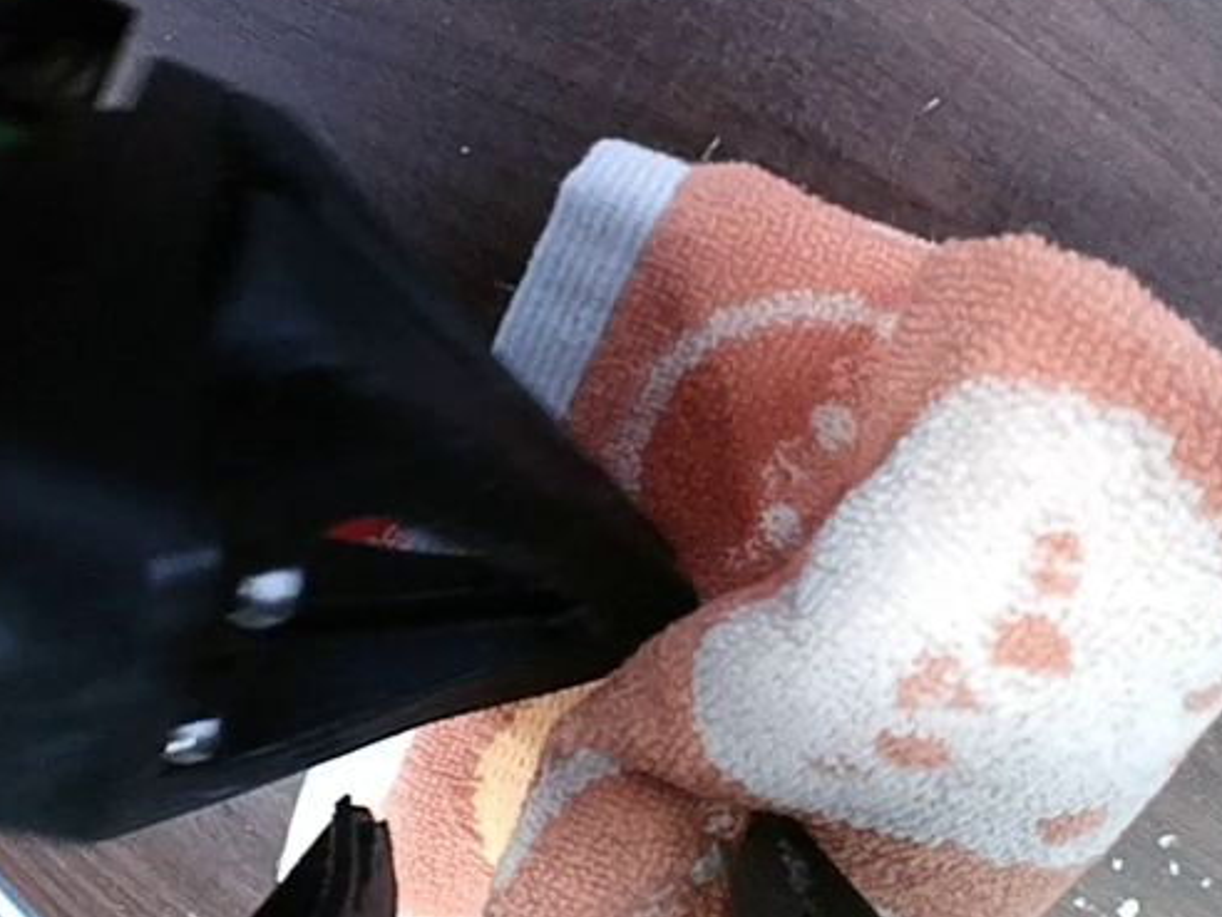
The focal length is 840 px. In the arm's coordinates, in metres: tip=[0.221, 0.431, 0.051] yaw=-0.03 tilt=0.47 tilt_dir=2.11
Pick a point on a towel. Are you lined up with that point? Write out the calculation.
Towel: at (994, 525)
Where the gripper would land: (560, 846)
Error right in the picture: about 0.045 m
Error up in the picture: about 0.042 m
Picture right, in the arm's axes = (cos(yaw), sin(yaw)) = (cos(-0.03), sin(-0.03)) = (1.000, -0.030)
Picture up, in the arm's axes = (-sin(yaw), cos(yaw)) = (0.030, 1.000)
Move = error right * picture right + error up * picture up = 0.045 * (1.000, -0.030) + 0.042 * (0.030, 1.000) = (0.046, 0.041) m
Target = tip + move = (0.221, 0.431) + (0.046, 0.041) = (0.267, 0.472) m
Length of the move = sqrt(0.046^2 + 0.041^2) = 0.062 m
Lined up (within 0.02 m)? 0.062 >= 0.02, so no
